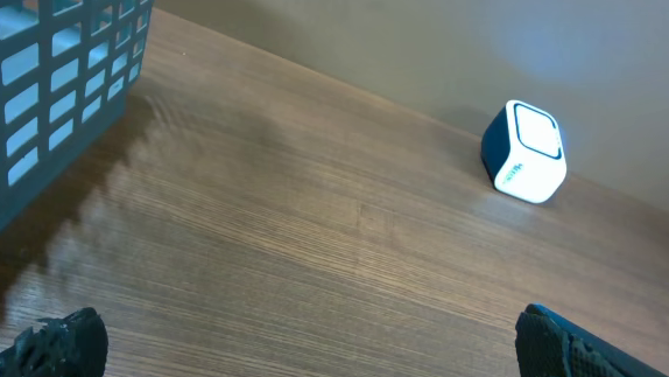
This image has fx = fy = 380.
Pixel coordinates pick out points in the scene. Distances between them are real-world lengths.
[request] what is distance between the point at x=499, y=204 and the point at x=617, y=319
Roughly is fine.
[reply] About 17cm
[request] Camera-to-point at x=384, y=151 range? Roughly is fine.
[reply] About 50cm
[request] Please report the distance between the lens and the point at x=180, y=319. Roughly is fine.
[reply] About 24cm
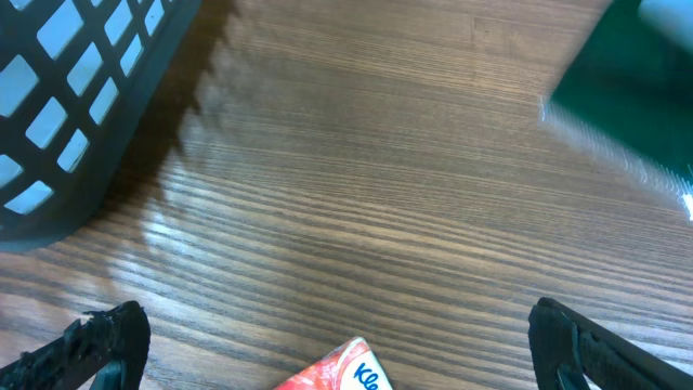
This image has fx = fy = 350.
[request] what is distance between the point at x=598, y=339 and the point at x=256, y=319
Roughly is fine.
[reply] About 17cm
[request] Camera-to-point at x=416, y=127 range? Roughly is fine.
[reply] About 27cm
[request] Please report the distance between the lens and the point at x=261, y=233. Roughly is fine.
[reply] About 22cm
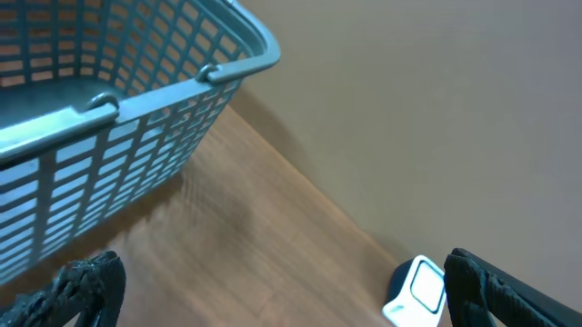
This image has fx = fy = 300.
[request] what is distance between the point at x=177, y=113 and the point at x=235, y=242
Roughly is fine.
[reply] About 28cm
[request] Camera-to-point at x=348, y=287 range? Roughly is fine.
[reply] About 56cm
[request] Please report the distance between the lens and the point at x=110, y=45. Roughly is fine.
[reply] About 47cm
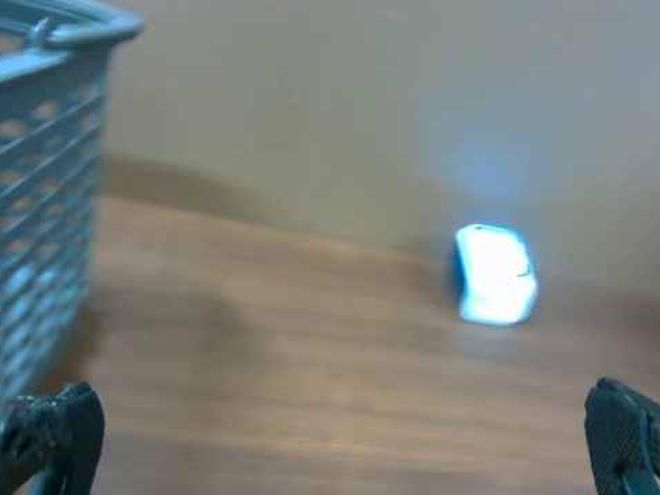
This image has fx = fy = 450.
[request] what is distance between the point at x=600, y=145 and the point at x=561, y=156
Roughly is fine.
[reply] About 6cm
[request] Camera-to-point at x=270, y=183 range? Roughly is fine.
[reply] About 67cm
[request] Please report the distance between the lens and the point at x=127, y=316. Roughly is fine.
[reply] About 47cm
